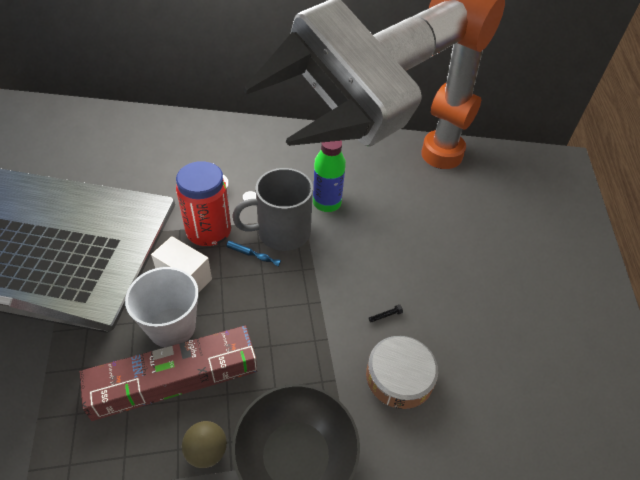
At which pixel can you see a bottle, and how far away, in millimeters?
[329, 177], 799 millimeters

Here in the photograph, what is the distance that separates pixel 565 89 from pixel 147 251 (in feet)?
2.63

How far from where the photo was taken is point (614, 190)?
2.23m

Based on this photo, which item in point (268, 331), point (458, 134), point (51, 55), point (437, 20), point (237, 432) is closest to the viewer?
point (437, 20)

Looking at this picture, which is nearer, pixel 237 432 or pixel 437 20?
pixel 437 20

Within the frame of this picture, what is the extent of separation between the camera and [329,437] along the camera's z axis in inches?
24.41

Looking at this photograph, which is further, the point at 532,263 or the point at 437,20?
the point at 532,263

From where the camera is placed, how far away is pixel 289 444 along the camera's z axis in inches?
24.27

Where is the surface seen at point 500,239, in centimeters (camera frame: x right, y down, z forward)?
(28.0, -0.1, 83.7)

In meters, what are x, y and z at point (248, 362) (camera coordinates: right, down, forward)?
(-0.086, 0.147, 0.649)

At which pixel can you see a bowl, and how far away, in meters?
(296, 437), 0.622 meters

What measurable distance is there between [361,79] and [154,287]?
396 millimetres

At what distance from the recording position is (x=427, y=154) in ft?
3.04

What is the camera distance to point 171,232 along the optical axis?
0.81 m

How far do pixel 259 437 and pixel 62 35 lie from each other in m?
0.85

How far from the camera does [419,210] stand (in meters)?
0.87

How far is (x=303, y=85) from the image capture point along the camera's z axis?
1.06 metres

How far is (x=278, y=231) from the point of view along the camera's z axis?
2.525ft

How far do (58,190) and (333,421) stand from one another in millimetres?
559
